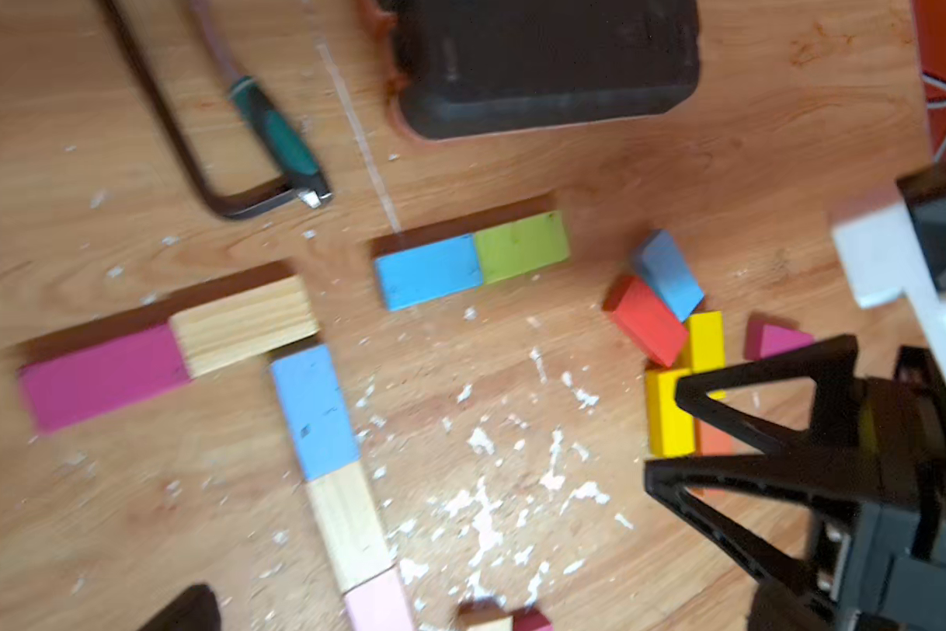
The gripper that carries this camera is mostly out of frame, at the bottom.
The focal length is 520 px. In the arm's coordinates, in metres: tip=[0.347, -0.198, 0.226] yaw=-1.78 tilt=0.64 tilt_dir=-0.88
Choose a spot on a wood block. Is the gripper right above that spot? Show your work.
Wood block: at (254, 321)
Going straight down, the gripper lands at: (328, 428)
Gap right in the image ≈ -0.036 m
Gap up in the image ≈ 0.052 m
Image right, in the arm's axes = (cos(yaw), sin(yaw)) = (cos(-1.78), sin(-1.78)) = (-0.208, -0.978)
Image up, in the arm's axes = (-sin(yaw), cos(yaw)) = (0.978, -0.208)
Move = gap right * image right + gap up * image up = -0.036 * (-0.208, -0.978) + 0.052 * (0.978, -0.208) = (0.058, 0.024) m
New position = tip + move = (0.347, -0.198) + (0.058, 0.024) = (0.405, -0.174) m
Distance to move = sqrt(0.058^2 + 0.024^2) = 0.063 m
Lined up (within 0.02 m)? 0.063 >= 0.02, so no
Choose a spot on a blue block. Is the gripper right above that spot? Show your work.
Blue block: at (311, 399)
Going straight down, the gripper lands at: (328, 428)
Gap right in the image ≈ -0.008 m
Gap up in the image ≈ 0.015 m
Image right, in the arm's axes = (cos(yaw), sin(yaw)) = (cos(-1.78), sin(-1.78)) = (-0.208, -0.978)
Image up, in the arm's axes = (-sin(yaw), cos(yaw)) = (0.978, -0.208)
Move = gap right * image right + gap up * image up = -0.008 * (-0.208, -0.978) + 0.015 * (0.978, -0.208) = (0.016, 0.005) m
New position = tip + move = (0.347, -0.198) + (0.016, 0.005) = (0.363, -0.193) m
Distance to move = sqrt(0.016^2 + 0.005^2) = 0.017 m
Lined up (within 0.02 m)? 0.017 < 0.02, so yes
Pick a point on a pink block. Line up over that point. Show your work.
Pink block: at (109, 376)
Going straight down, the gripper lands at: (328, 428)
Gap right in the image ≈ -0.094 m
Gap up in the image ≈ 0.029 m
Image right, in the arm's axes = (cos(yaw), sin(yaw)) = (cos(-1.78), sin(-1.78)) = (-0.208, -0.978)
Image up, in the arm's axes = (-sin(yaw), cos(yaw)) = (0.978, -0.208)
Move = gap right * image right + gap up * image up = -0.094 * (-0.208, -0.978) + 0.029 * (0.978, -0.208) = (0.048, 0.086) m
New position = tip + move = (0.347, -0.198) + (0.048, 0.086) = (0.395, -0.112) m
Distance to move = sqrt(0.048^2 + 0.086^2) = 0.098 m
Already lined up (within 0.02 m)? 0.098 >= 0.02, so no
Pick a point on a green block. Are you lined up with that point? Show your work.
Green block: at (518, 246)
Going straight down, the gripper lands at: (328, 428)
Gap right in the image ≈ 0.110 m
Gap up in the image ≈ 0.093 m
Image right, in the arm's axes = (cos(yaw), sin(yaw)) = (cos(-1.78), sin(-1.78)) = (-0.208, -0.978)
Image up, in the arm's axes = (-sin(yaw), cos(yaw)) = (0.978, -0.208)
Move = gap right * image right + gap up * image up = 0.110 * (-0.208, -0.978) + 0.093 * (0.978, -0.208) = (0.068, -0.127) m
New position = tip + move = (0.347, -0.198) + (0.068, -0.127) = (0.415, -0.325) m
Distance to move = sqrt(0.068^2 + (-0.127)^2) = 0.144 m
Lined up (within 0.02 m)? 0.144 >= 0.02, so no
